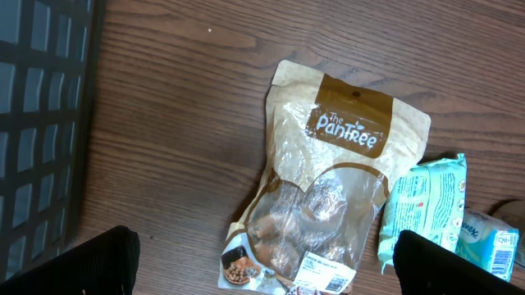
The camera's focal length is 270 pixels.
Q1. Does a leftward nudge carry the teal packet near x=425, y=201 away from the centre or toward the centre of the image?
A1. toward the centre

Q2. Suppose another picture is butted against this photo's right edge. Is the tan-and-brown snack pouch near x=347, y=134 nearer that shared border than the opposite edge?
A2. yes

Q3. Two claims: the teal packet near x=425, y=201 is to the left of the white label near x=325, y=275, or the teal packet near x=425, y=201 is to the right of the white label near x=325, y=275, from the camera's view. Which direction appears in the true claim: right or left?
A3. right

